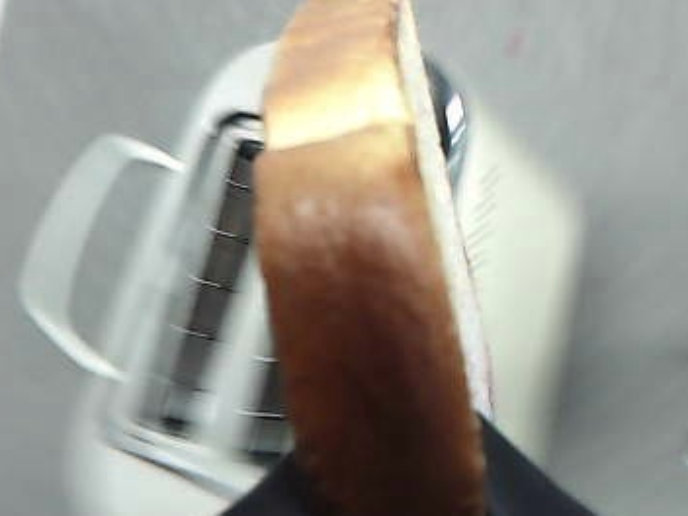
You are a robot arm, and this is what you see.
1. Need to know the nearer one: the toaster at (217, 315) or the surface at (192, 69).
the toaster at (217, 315)
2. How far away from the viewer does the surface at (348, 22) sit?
11.3 centimetres
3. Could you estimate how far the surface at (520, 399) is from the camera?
44.5 centimetres
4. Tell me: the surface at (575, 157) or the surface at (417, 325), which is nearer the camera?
the surface at (417, 325)
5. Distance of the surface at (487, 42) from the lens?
57.8 centimetres
